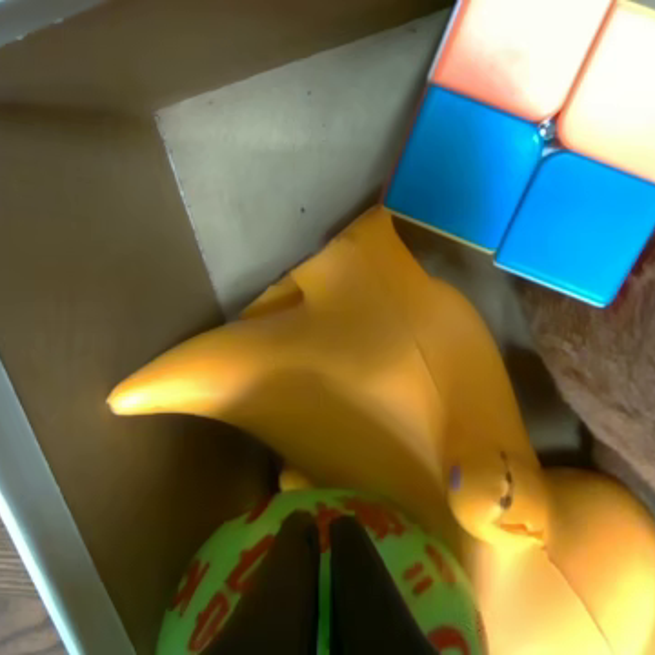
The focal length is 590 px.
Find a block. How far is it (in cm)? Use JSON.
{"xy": [590, 211], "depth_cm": 10.9}
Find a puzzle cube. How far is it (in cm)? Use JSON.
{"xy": [590, 73], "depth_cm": 10.4}
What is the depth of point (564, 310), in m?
0.121
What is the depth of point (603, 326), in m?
0.114
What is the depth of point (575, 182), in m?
0.108
